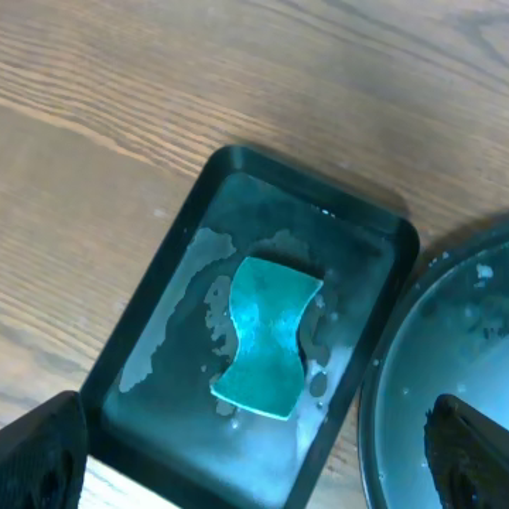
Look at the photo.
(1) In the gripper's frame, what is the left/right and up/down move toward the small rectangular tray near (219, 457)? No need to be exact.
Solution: Left: 3 cm, down: 24 cm
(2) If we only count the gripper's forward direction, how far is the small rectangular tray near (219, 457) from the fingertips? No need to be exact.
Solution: 19 cm
